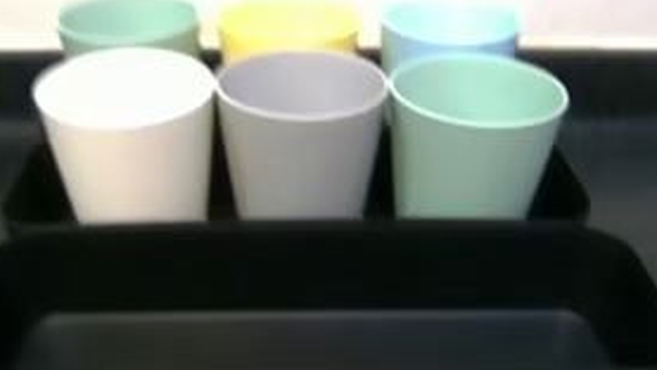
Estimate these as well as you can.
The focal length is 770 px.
The depth at pixel (390, 271) is 32.9 cm.
Along the camera's viewing axis, pixel (209, 238) is 31.9 cm out.
From where the picture was taken, pixel (117, 345) is about 32.0 cm away.
As the crow flies, pixel (119, 74) to pixel (527, 43) is 25.5 cm.
In the depth comparison of pixel (527, 43) and pixel (119, 74), the closer one is pixel (119, 74).
The distance from pixel (217, 266) to pixel (117, 345) is 5.4 cm.
From the lens, pixel (217, 266) is about 32.5 cm away.
